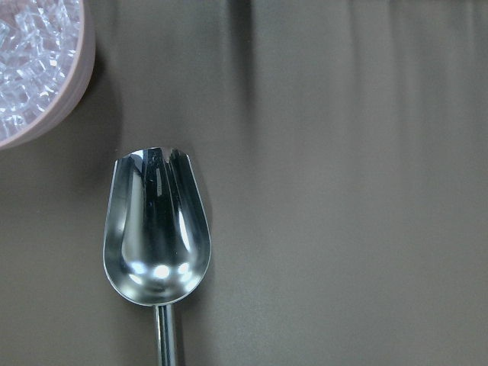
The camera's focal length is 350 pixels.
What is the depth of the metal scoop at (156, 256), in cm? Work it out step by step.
Real size ~ 9.7 cm
Edges: (104, 256), (210, 256)
Size in the image = 210 - 104 = 106 px
Distance = focal length * real size / size in the image = 350 * 9.7 / 106 = 32.0 cm
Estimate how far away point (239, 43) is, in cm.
36.2
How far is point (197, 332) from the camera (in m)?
0.364
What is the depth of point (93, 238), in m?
0.361
